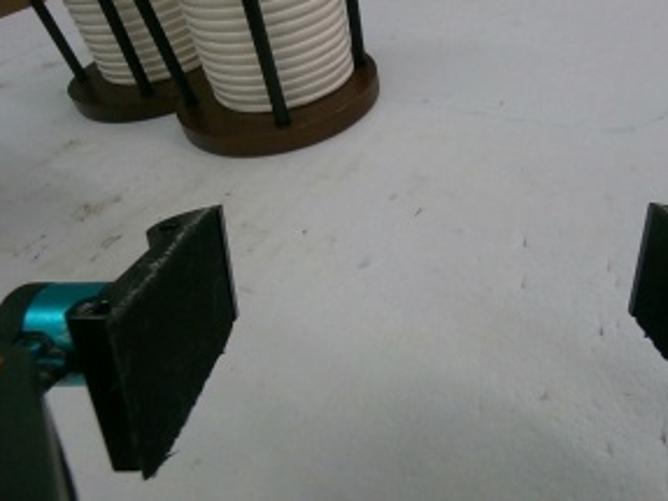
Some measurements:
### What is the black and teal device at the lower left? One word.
Gripper

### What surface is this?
It is a whitish, slightly marked flat surface.

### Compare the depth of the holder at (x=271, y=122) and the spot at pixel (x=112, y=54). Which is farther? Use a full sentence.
Between the spot at pixel (x=112, y=54) and the holder at (x=271, y=122), the one that lies farther from the camera is the spot at pixel (x=112, y=54).

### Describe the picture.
A robot gripper with dark, flat jaws is open above a whitish surface, with two holders of stacked white, ridged items on dark brown bases behind it.

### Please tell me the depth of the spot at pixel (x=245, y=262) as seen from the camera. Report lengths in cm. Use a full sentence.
In camera coordinates, the spot at pixel (x=245, y=262) has a depth of 19.2 cm.

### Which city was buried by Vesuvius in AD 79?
Pompeii was buried by the eruption of Vesuvius in AD 79.

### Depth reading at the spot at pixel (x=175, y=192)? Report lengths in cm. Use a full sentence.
The z-distance from the camera to the spot at pixel (x=175, y=192) is 23.8 cm.

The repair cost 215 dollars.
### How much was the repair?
The repair was 215 dollars.

